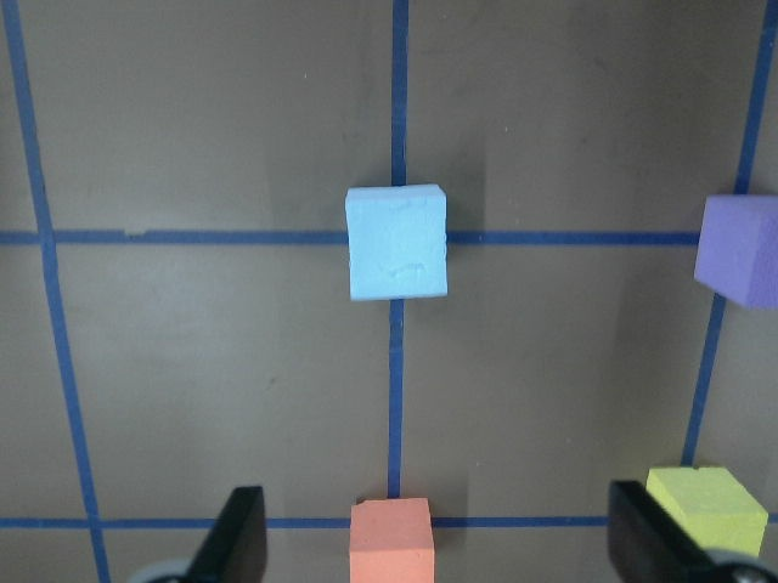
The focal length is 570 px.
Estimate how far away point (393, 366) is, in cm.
42.7
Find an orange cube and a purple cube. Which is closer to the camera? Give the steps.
Orange cube: pixel (393, 549), depth ≈ 40.7 cm
Purple cube: pixel (738, 237), depth ≈ 35.8 cm
Compare the depths: 35.8 < 40.7
Answer: purple cube
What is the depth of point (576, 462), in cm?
45.5
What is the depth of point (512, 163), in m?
0.383
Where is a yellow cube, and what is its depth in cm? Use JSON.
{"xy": [706, 501], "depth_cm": 41.7}
